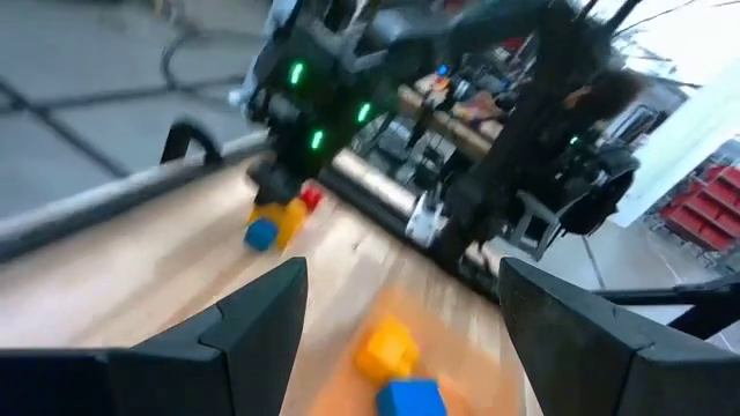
Keeping the yellow block near column 286, row 215 visible while masking the blue block near column 409, row 398, from which side of the image should a card slide in: right or left? right
Should a gripper that must stay clear of the blue block near column 409, row 398 avoid moving left from the yellow block near column 286, row 215, as seen by the camera? no
Scanning upward from the bottom edge of the image, which of the tiny orange block near column 386, row 357 or the yellow block near column 286, row 215 do you hit first? the tiny orange block
